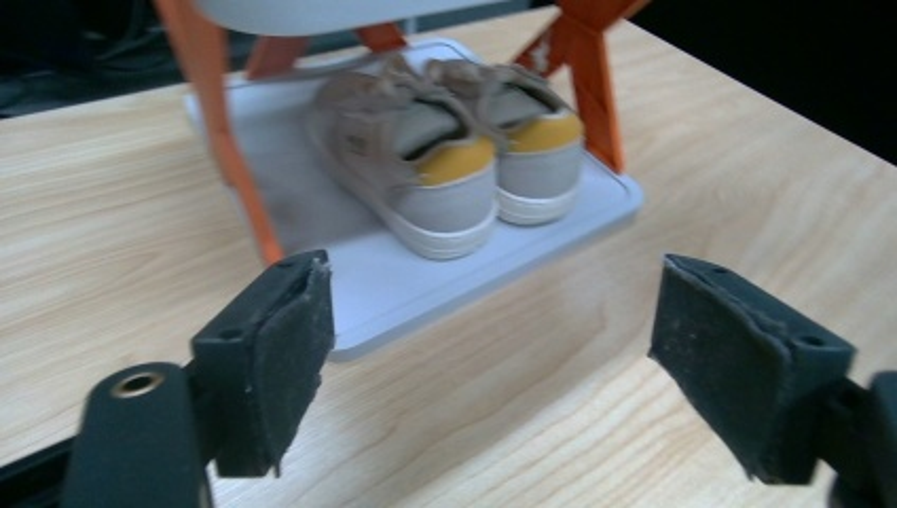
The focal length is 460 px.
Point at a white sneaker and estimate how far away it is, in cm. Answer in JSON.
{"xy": [403, 144], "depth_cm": 23.8}
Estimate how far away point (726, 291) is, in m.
0.079
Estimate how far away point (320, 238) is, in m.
0.267
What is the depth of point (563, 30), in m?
0.315
